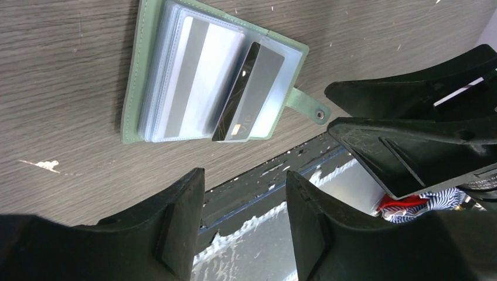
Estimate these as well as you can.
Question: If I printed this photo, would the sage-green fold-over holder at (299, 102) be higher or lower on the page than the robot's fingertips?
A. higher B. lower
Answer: A

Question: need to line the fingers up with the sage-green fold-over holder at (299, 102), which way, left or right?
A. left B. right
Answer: B

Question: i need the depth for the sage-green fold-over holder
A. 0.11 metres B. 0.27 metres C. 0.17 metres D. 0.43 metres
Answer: B

